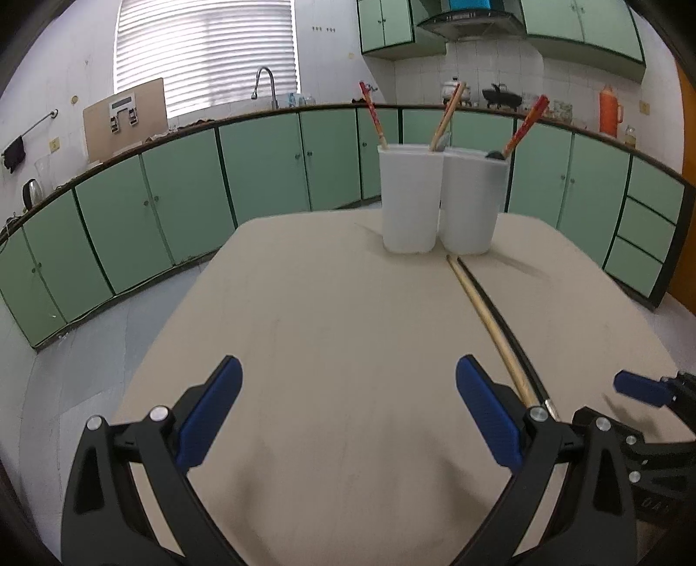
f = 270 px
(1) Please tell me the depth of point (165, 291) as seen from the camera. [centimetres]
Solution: 120.1cm.
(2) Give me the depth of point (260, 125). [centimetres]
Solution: 123.7cm.
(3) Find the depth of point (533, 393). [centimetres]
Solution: 14.7cm.
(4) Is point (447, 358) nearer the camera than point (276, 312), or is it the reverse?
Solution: Point (447, 358).
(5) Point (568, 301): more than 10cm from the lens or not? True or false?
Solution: True.
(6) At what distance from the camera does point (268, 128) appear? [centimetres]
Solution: 126.9cm.
